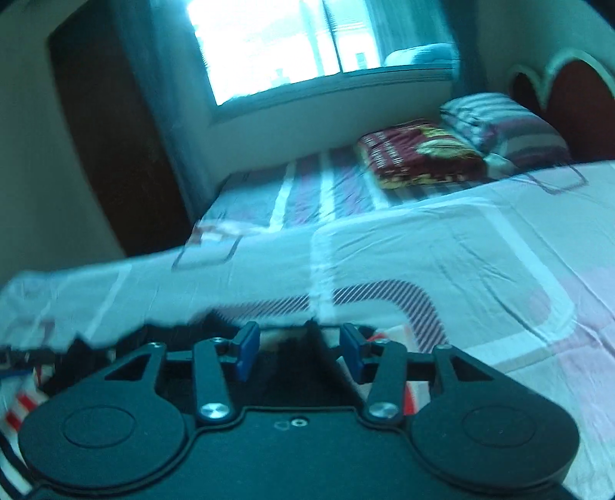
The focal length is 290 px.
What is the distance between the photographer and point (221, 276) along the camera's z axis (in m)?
0.367

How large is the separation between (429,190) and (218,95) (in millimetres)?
1481

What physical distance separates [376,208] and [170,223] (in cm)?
168.1

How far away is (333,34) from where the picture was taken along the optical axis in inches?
53.42

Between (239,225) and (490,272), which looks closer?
(490,272)

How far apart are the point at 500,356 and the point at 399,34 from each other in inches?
124.48

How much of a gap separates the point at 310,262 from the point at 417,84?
1.730m

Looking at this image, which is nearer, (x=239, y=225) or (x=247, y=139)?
(x=239, y=225)

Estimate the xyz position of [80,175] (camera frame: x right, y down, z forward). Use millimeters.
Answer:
(-1913, -750, 1821)

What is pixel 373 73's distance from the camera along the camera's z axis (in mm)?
1462

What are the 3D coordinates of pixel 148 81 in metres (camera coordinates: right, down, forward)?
(-0.962, -1.128, 1.326)

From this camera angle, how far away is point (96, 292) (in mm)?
418

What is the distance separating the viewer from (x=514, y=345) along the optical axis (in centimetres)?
18.5

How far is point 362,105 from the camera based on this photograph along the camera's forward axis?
1557 millimetres

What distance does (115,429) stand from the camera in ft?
0.142

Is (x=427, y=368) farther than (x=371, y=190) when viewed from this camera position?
No

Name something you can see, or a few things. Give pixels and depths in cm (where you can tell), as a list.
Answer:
- patterned bed sheet (461,250): 29.2 cm
- bright window (288,46)
- red pillow (419,154): 104.1 cm
- garment (23,408)
- headboard (577,96)
- striped pillow (500,127): 92.8 cm

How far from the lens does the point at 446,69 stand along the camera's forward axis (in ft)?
4.563
